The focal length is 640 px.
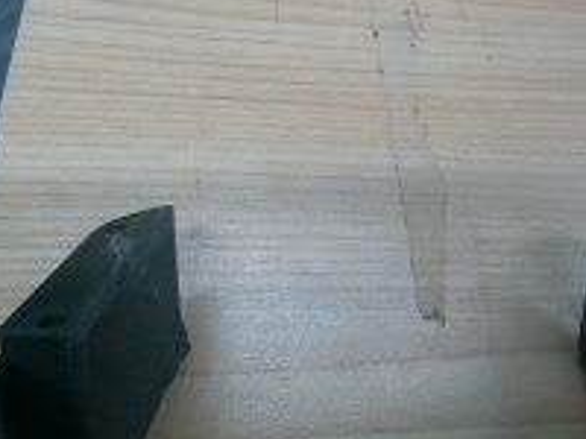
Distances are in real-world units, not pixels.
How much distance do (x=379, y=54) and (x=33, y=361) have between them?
0.099m

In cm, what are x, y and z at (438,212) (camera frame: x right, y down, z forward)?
(2.7, -0.1, 11.7)

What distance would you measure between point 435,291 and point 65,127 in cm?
7.9

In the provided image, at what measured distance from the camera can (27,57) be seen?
139 mm

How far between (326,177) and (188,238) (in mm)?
28

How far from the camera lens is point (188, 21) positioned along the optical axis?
14.2 centimetres

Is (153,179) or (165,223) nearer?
(165,223)

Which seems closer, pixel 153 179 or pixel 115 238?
pixel 115 238

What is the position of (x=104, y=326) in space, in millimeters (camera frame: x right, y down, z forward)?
(-20, 11, 68)

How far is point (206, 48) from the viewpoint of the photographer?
139 mm

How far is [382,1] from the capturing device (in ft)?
0.472

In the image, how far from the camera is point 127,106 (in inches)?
5.17

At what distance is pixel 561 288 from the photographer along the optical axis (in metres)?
0.108

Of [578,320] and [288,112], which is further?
[288,112]

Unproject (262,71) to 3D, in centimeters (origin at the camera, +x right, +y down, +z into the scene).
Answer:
(-0.6, -3.1, 13.5)

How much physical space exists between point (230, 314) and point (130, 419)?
36 millimetres

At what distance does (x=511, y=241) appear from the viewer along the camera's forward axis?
11.3cm

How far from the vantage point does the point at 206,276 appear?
11.2 cm

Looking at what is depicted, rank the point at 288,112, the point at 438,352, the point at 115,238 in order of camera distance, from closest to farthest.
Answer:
the point at 115,238 < the point at 438,352 < the point at 288,112

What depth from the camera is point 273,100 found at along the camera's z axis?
0.430ft

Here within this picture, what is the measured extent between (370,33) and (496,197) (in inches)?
1.86

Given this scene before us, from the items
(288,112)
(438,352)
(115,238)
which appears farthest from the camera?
(288,112)

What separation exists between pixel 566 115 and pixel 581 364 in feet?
0.170
